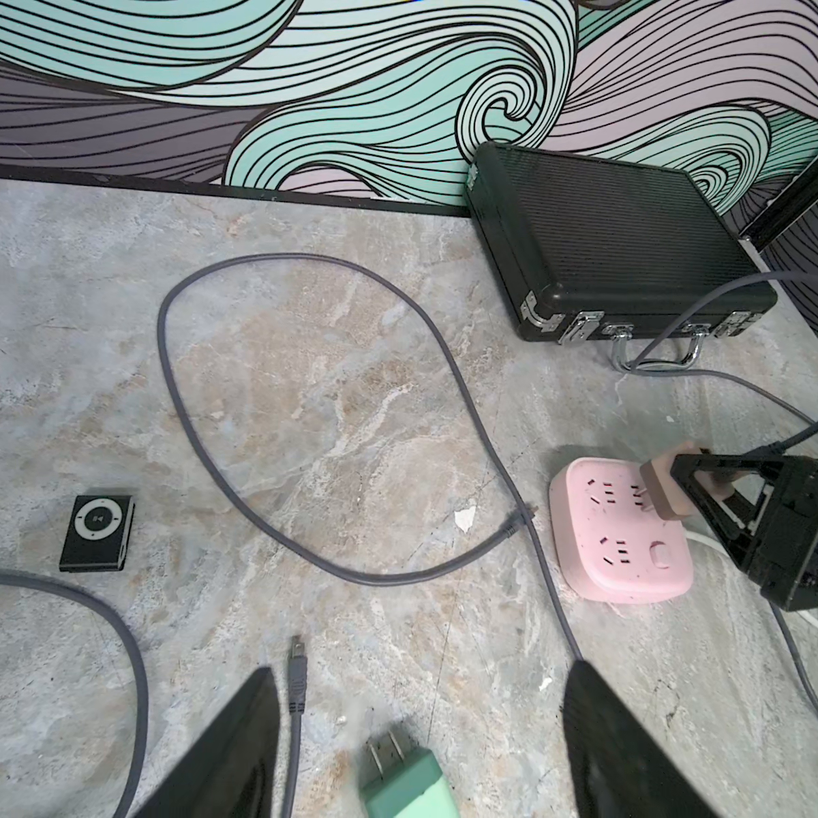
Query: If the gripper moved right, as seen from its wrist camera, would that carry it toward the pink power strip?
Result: yes
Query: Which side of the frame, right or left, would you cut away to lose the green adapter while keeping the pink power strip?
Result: left
